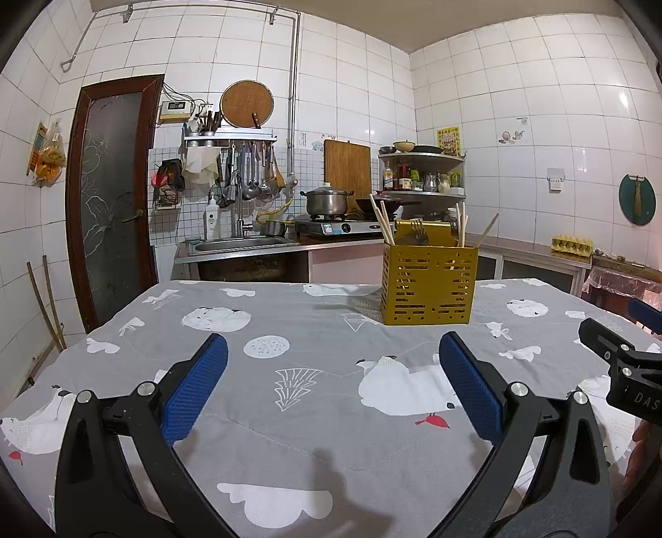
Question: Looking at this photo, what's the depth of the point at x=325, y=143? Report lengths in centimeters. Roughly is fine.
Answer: 173 cm

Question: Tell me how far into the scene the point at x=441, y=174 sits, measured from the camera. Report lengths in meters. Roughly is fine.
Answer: 1.89 m

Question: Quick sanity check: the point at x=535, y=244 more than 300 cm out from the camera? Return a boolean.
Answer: false

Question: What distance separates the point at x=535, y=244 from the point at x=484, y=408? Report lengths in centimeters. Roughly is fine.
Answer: 192 cm

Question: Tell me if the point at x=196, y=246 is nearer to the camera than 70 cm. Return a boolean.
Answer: false

